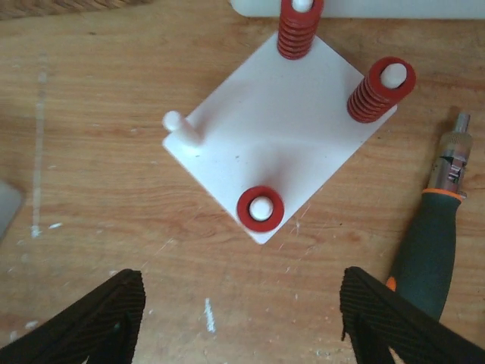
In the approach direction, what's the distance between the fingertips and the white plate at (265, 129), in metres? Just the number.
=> 0.166
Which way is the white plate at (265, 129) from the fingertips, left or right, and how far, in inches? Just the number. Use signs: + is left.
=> -0.7
